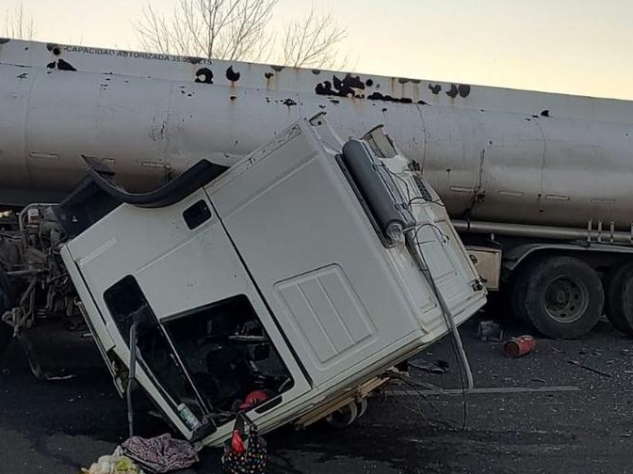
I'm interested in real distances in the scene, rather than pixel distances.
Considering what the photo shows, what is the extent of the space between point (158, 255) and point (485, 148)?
20.9ft

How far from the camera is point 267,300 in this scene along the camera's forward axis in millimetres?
4409

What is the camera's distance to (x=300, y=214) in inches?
171

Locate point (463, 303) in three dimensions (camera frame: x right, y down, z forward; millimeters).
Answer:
(922, 415, 4904)

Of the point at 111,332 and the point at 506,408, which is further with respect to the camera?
the point at 506,408

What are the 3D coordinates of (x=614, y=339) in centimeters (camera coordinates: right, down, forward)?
(396, 137, 1039)

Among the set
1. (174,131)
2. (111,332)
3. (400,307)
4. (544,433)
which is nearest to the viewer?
(400,307)

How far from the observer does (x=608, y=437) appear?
5.86 meters

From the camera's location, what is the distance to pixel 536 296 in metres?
10.1

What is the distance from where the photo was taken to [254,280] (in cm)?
445

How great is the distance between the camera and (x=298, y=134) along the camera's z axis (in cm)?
438

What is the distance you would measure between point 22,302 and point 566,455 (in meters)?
4.22

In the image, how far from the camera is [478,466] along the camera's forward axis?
198 inches

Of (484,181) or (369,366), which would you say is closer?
(369,366)

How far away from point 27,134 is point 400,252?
618 cm

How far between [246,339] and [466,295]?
1.44m

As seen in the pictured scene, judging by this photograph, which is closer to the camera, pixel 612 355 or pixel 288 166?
pixel 288 166

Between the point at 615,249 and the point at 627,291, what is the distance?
0.57 meters

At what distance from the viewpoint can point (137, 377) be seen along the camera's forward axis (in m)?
4.81

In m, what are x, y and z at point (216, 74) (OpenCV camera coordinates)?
(-1.25, -2.03, 9.82)

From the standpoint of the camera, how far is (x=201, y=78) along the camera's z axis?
976cm

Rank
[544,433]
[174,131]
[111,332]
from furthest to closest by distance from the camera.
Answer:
[174,131]
[544,433]
[111,332]

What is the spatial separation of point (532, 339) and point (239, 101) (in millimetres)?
4553
